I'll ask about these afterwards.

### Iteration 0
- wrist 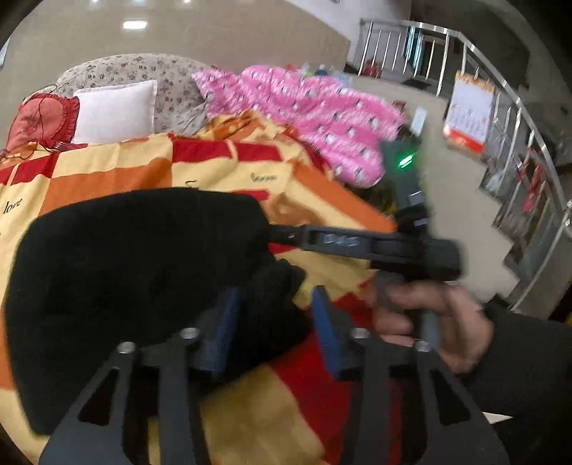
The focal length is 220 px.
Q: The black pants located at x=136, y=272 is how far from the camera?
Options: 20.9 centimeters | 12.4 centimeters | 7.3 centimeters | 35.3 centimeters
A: 12.4 centimeters
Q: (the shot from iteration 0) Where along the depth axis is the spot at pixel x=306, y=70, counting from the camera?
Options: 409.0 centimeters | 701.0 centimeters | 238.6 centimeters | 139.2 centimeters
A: 139.2 centimeters

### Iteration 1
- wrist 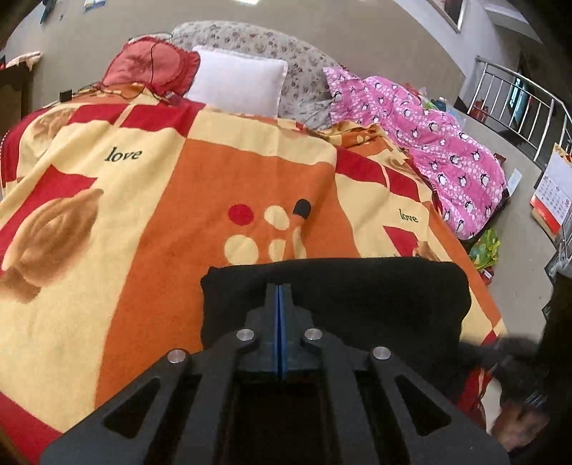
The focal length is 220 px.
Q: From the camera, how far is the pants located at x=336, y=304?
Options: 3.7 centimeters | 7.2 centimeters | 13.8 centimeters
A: 13.8 centimeters
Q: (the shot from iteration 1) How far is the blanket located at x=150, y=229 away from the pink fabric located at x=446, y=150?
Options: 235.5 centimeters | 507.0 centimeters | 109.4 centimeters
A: 109.4 centimeters
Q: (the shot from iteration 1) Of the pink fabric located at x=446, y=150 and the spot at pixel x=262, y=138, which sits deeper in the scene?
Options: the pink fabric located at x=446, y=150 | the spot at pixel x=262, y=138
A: the pink fabric located at x=446, y=150
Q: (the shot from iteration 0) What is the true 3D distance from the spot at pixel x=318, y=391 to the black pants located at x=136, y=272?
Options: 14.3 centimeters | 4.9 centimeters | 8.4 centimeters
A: 14.3 centimeters
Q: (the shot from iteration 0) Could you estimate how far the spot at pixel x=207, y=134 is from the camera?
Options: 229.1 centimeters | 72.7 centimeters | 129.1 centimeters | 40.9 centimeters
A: 72.7 centimeters
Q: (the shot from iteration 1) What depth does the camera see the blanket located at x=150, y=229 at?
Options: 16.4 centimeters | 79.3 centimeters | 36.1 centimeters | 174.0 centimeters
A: 16.4 centimeters
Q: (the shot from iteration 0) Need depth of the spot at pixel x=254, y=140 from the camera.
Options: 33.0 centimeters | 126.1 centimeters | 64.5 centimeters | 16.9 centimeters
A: 64.5 centimeters
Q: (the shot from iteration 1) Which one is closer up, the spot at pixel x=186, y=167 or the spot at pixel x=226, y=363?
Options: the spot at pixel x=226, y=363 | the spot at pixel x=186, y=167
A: the spot at pixel x=226, y=363
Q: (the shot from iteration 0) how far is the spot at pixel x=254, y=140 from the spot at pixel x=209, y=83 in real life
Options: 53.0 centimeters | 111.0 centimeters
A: 53.0 centimeters
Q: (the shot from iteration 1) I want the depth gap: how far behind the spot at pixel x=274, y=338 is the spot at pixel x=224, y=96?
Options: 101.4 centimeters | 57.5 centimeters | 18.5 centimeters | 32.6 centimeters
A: 57.5 centimeters
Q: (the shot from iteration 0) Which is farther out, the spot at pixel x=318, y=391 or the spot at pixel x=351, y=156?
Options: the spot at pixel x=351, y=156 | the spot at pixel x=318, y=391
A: the spot at pixel x=351, y=156
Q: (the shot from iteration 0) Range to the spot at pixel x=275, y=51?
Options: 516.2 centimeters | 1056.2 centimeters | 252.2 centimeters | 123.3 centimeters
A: 123.3 centimeters
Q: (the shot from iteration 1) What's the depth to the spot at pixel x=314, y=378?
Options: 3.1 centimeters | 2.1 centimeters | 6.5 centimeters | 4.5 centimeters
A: 6.5 centimeters
